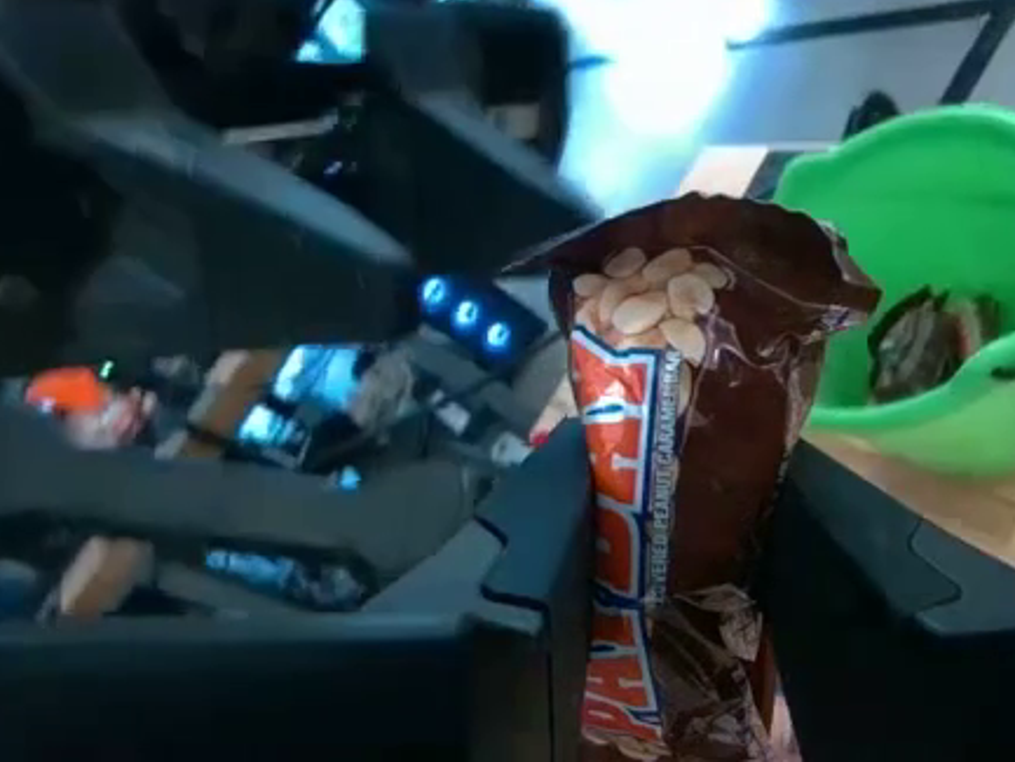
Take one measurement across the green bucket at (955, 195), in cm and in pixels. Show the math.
Physical size ≈ 17.3 cm
Edges: (934, 112), (986, 474)
Apparent size = √((986 - 934)² + (474 - 112)²) = 366 px
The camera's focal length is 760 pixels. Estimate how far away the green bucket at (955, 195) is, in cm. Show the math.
Depth = focal length × physical size / apparent size = 760 × 17.3 / 366 = 35.9 cm
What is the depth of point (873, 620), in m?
0.06
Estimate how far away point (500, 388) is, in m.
1.70
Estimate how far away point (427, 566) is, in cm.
6.6
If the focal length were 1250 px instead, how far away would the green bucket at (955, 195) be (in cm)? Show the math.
Depth = focal length × physical size / apparent size = 1250 × 17.3 / 366 = 59.1 cm
